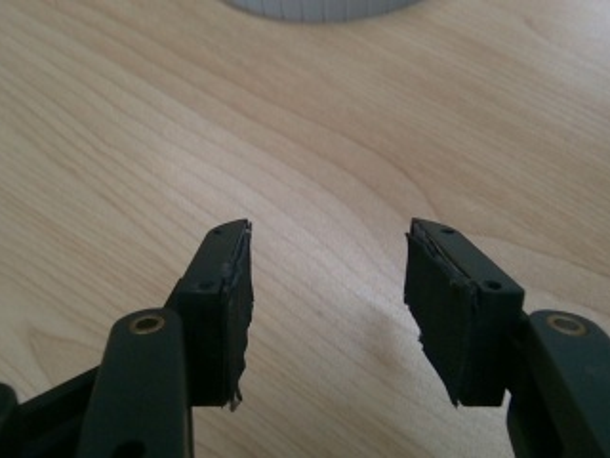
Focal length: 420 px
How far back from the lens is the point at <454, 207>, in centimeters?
15.7cm
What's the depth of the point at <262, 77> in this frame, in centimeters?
18.9cm
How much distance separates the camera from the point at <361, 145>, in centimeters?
17.0cm
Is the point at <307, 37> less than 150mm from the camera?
no
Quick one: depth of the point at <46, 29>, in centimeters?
21.3cm
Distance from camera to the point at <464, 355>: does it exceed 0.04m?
yes
